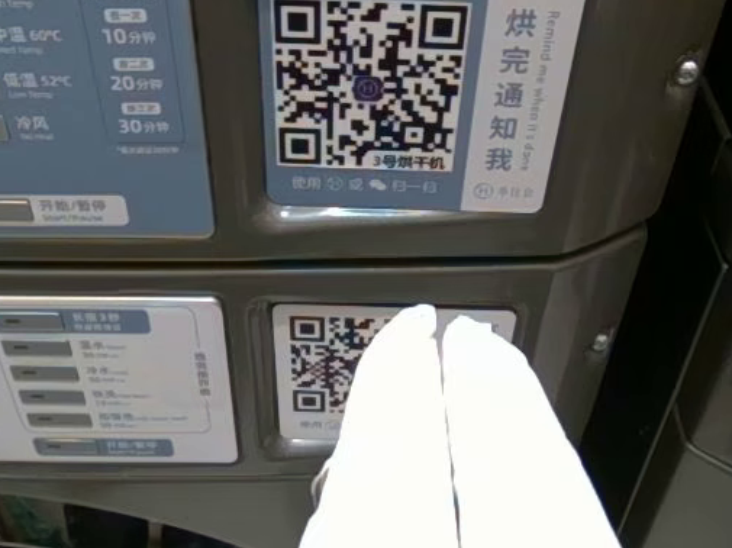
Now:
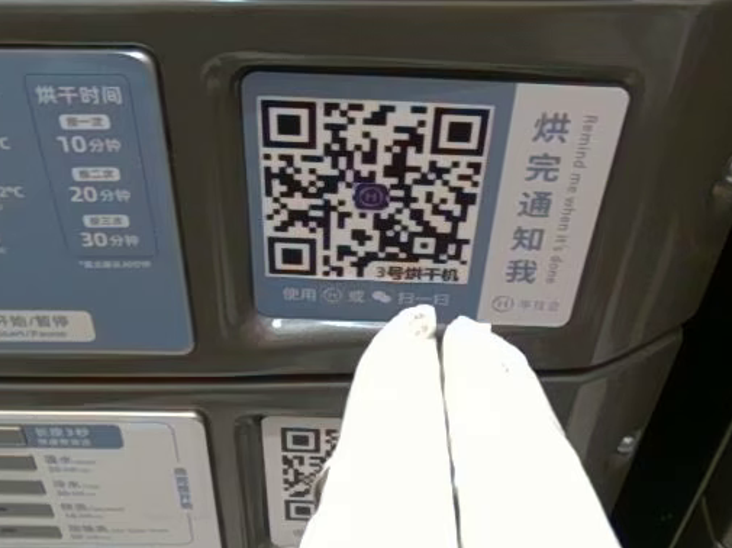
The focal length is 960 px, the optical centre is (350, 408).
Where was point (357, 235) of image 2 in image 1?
[356, 125]
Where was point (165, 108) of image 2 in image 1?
[194, 3]
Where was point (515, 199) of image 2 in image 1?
[491, 90]
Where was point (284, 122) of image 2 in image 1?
[293, 19]
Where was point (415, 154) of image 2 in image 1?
[405, 48]
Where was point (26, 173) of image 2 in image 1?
[74, 63]
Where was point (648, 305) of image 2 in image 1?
[612, 195]
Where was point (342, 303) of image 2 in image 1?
[343, 191]
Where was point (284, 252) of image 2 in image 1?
[293, 142]
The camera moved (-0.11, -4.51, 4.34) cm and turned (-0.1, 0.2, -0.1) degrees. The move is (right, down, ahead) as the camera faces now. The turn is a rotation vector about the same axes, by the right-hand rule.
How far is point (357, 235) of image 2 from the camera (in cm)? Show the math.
Match in image 1: (356, 125)
Lens distortion: small
Corrected for the turn = (356, 125) rotated by (0.1, -0.2, 0.1) degrees = (353, 123)
Parallax in y = 123 - 235 = -112 px
Pixels from centre = 123 - 408 = -285 px
Depth = (focal length · move down - pixels from centre · move ahead) / parallax = (960 · (-4.51) - (-285) · 4.34) / (-112) = (-4329.6 - (-1236.9)) / (-112) = -3092.7 / (-112) = 27.6 cm
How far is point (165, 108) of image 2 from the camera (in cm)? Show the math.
Match in image 1: (194, 3)
Lens distortion: small
Corrected for the turn = (194, 3) rotated by (0.1, -0.2, 0.1) degrees = (191, 1)
Parallax in y = 1 - 108 = -107 px
Pixels from centre = 1 - 408 = -407 px
Depth = (focal length · move down - pixels from centre · move ahead) / parallax = (960 · (-4.51) - (-407) · 4.34) / (-107) = (-4329.6 - (-1766.38)) / (-107) = -2563.22 / (-107) = 24.0 cm
